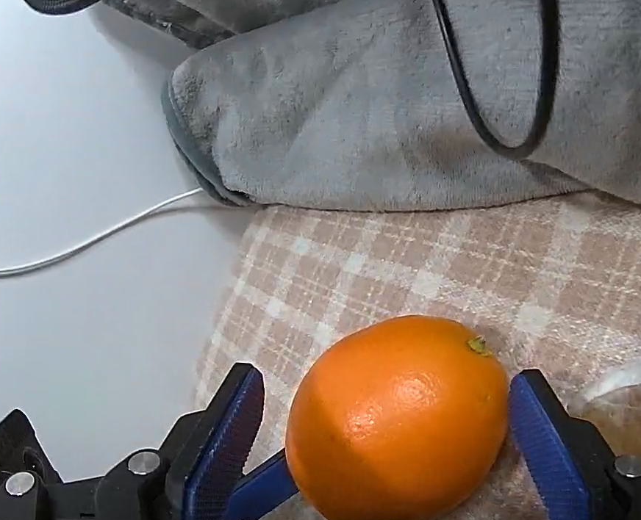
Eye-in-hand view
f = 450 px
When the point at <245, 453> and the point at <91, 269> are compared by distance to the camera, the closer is the point at <245, 453>.
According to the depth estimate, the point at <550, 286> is 14 cm from the camera.
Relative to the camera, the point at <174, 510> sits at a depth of 7 cm.
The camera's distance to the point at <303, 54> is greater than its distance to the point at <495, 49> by 8 cm.
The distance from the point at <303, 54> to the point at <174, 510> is 19 cm.
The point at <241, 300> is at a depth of 29 cm.
